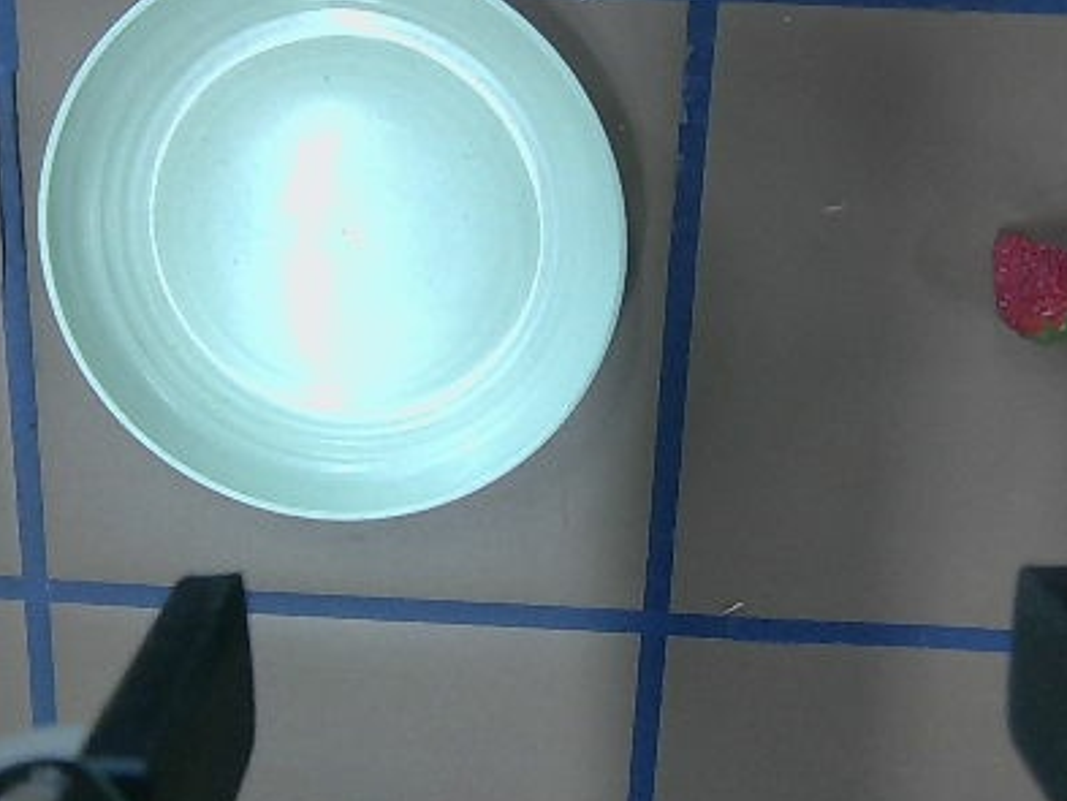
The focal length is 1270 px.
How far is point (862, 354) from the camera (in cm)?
45.1
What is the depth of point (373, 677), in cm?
49.1
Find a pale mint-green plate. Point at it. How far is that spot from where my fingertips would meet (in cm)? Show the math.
Where the fingertips would meet: pixel (628, 597), depth ≈ 15.9 cm
Pale mint-green plate: pixel (332, 205), depth ≈ 43.5 cm
Forward = object depth - fingertip depth = 43.5 - 15.9 = 27.6 cm
Right of the fingertips ≈ -8.1 cm
Down from the fingertips ≈ -6.7 cm
Straight-line distance = sqrt(forward^2 + right^2 + down^2) = sqrt(27.6^2 + (-8.1)^2 + (-6.7)^2) = 29.5 cm
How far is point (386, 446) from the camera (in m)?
0.449
